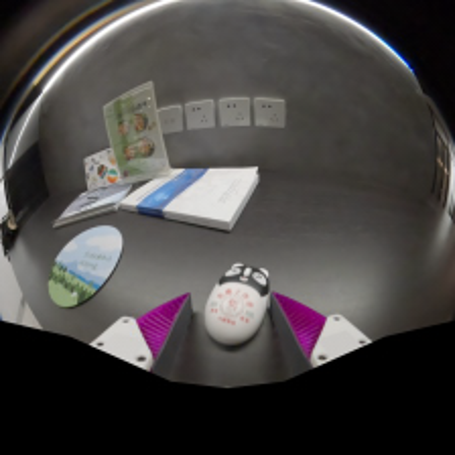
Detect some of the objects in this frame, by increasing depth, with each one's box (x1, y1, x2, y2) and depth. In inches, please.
- white panda computer mouse: [205, 264, 270, 345], 6.1 in
- white book: [120, 167, 258, 232], 14.1 in
- white wall socket: [254, 98, 286, 128], 16.5 in
- white wall socket: [217, 98, 250, 128], 16.9 in
- white book: [53, 185, 132, 228], 17.4 in
- white wall socket: [185, 100, 215, 130], 17.6 in
- white wall socket: [158, 106, 183, 134], 18.0 in
- white patterned card: [83, 148, 122, 191], 21.1 in

